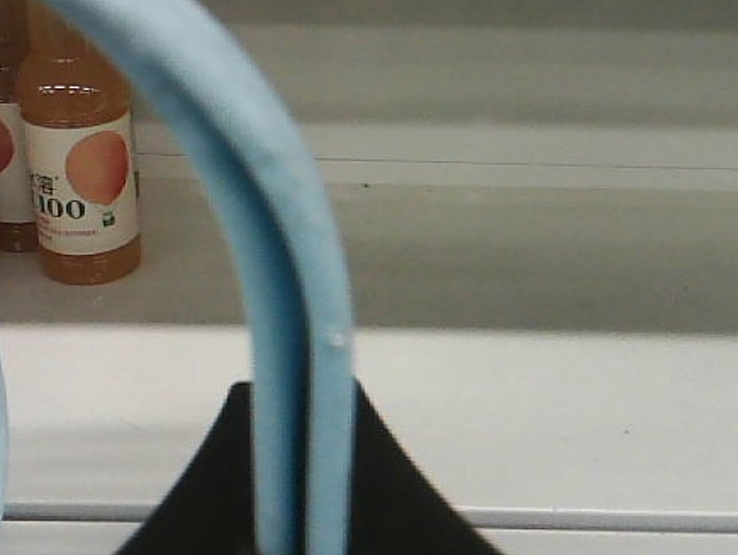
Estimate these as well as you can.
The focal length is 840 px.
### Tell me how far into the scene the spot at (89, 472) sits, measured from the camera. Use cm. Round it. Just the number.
36

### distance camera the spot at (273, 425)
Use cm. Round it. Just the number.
9

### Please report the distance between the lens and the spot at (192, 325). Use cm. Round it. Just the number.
46

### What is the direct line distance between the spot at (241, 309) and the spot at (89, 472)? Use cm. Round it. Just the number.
14

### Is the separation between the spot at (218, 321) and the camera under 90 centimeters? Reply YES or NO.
YES

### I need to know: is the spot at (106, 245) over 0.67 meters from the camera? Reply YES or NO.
NO

